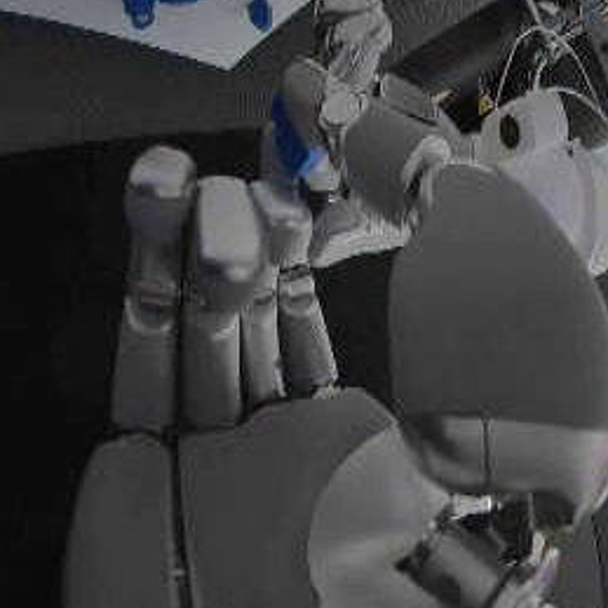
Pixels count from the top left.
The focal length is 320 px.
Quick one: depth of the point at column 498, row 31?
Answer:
93.3cm
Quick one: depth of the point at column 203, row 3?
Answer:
19.6cm
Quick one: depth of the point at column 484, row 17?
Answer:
92.8cm
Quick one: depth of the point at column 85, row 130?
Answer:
27.1cm
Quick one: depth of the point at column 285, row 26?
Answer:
28.8cm
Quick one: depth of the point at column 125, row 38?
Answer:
19.3cm
